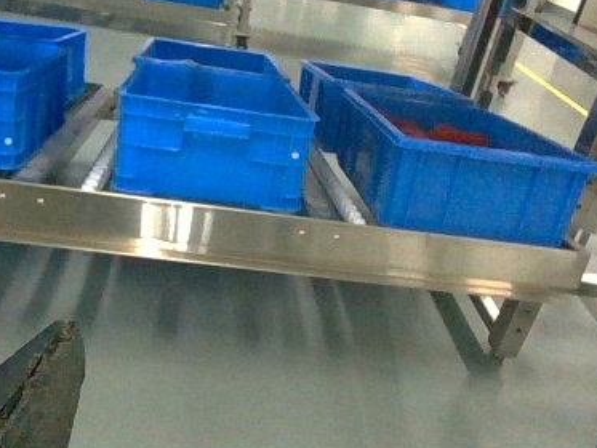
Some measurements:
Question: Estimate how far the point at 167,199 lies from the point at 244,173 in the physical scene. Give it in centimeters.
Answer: 13.5 centimeters.

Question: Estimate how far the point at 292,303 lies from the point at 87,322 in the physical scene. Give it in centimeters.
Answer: 47.9 centimeters.

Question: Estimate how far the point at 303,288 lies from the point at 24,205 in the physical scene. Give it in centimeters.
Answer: 76.3 centimeters.

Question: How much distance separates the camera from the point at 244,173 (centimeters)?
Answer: 107.7 centimeters.

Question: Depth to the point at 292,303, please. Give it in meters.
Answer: 1.507 meters.

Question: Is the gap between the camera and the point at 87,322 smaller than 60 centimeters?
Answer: No.

